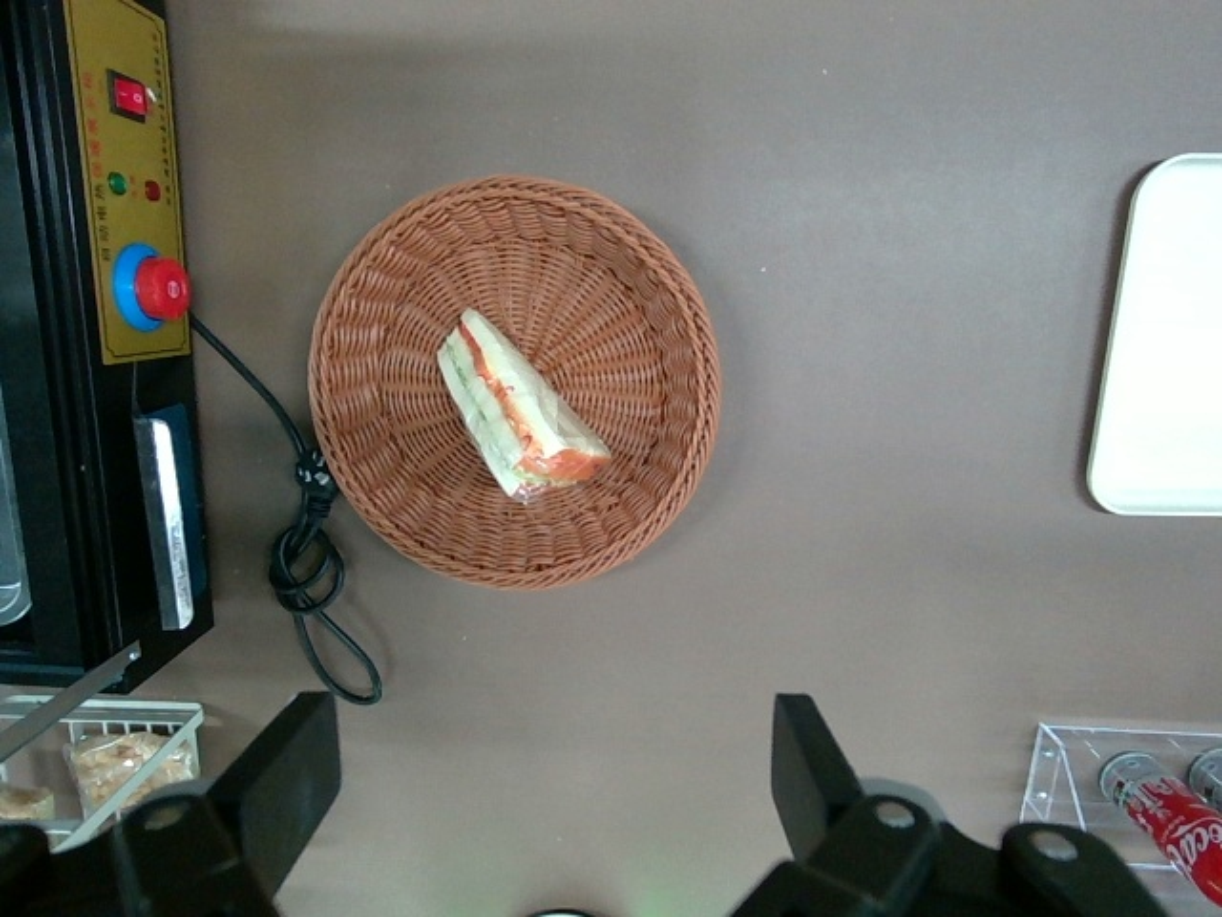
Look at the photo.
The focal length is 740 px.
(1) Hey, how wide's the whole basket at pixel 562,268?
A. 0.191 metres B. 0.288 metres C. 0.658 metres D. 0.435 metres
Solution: B
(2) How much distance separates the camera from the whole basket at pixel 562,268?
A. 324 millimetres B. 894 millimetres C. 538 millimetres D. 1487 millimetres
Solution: C
